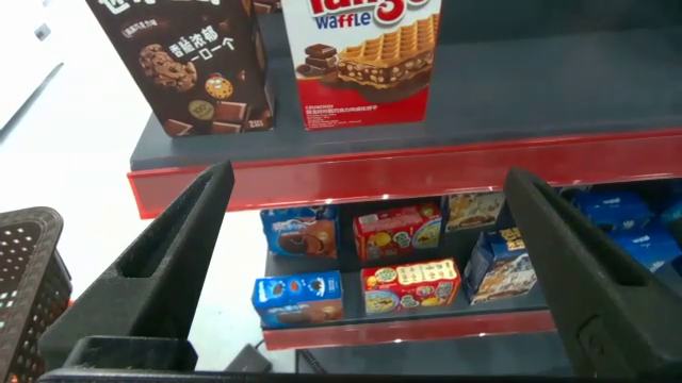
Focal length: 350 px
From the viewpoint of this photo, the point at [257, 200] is 0.28 m away.
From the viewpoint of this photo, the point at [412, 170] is 0.26 m away.
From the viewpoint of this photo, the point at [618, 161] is 0.26 m away.
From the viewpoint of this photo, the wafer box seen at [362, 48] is 0.23 m away.
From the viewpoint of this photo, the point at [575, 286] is 0.09 m away.
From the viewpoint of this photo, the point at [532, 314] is 0.56 m away.
